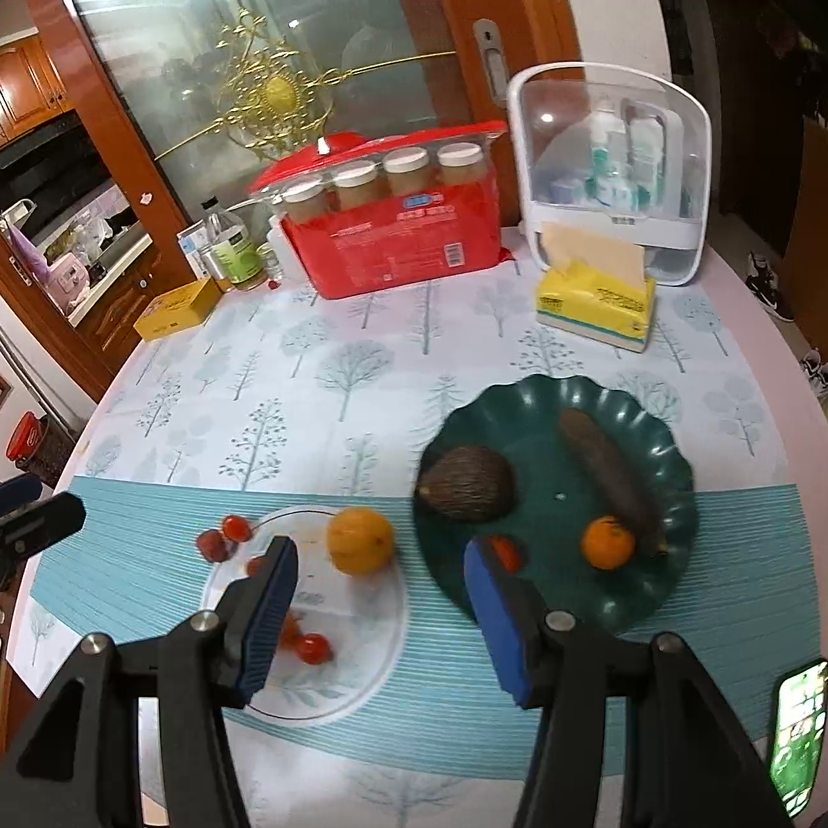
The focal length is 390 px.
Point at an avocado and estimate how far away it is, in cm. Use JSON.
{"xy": [469, 485], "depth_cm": 27.0}
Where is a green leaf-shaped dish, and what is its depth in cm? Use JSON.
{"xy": [512, 421], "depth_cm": 34.3}
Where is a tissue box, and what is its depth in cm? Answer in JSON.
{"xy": [180, 308], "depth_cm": 63.2}
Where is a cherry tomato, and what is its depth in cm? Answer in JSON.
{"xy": [313, 647], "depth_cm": 26.4}
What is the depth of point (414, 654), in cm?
26.3
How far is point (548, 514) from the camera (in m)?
0.290
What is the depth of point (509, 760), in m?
0.195
